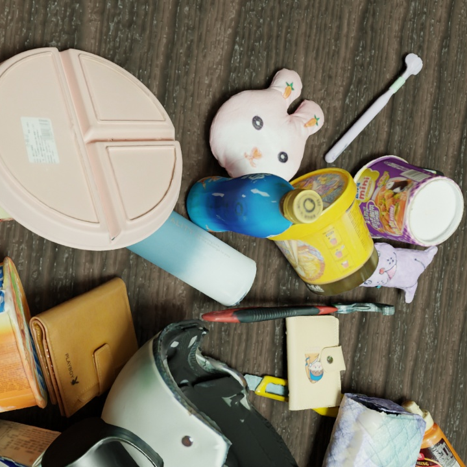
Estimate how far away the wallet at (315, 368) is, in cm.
75.1
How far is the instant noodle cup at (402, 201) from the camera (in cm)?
73.6
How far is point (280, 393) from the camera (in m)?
0.751
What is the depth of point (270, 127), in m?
0.679
